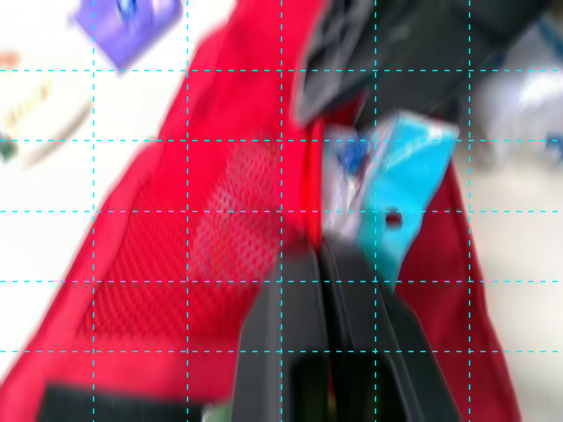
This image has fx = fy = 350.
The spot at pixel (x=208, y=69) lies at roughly 223 mm from the camera.
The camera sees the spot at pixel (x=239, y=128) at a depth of 171 mm.
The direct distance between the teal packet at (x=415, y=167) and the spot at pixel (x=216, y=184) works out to 87 mm.
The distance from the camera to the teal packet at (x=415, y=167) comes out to 103 mm.
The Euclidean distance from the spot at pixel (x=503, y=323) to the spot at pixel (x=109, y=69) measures 466 mm.
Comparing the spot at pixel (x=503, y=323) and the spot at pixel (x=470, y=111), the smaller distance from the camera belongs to the spot at pixel (x=503, y=323).
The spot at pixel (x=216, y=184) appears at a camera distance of 155 mm.
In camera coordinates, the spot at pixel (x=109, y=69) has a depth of 413 mm.
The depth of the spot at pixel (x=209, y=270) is 125 mm.
